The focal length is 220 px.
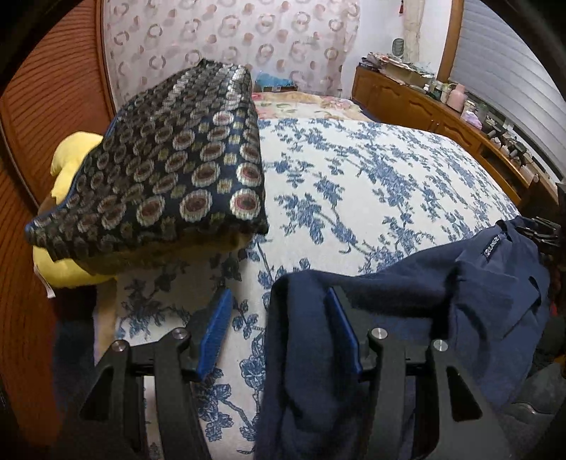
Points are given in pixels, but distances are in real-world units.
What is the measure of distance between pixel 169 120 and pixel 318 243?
0.528ft

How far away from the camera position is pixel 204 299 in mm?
136

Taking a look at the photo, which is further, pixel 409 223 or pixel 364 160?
pixel 364 160

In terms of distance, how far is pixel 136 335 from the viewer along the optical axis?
11.1cm

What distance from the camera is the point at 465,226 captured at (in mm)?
203

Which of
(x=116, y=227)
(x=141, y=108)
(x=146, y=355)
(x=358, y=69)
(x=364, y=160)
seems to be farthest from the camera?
(x=358, y=69)

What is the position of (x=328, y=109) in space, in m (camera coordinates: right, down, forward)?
(0.292, -0.770, 1.149)

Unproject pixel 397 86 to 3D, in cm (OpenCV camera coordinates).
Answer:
(98.0, -125.1, 131.6)

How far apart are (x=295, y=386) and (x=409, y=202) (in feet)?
0.717

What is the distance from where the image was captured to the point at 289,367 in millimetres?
93

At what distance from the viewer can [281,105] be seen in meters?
1.100

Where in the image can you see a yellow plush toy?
(67, 272)

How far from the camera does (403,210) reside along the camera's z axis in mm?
206

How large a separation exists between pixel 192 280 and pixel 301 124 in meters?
0.279

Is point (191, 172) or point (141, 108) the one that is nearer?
point (191, 172)

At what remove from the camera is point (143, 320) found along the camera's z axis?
0.391 ft

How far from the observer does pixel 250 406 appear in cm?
9.6

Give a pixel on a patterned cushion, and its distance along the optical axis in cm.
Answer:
(170, 170), 11.2 cm

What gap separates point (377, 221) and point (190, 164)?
0.166 m
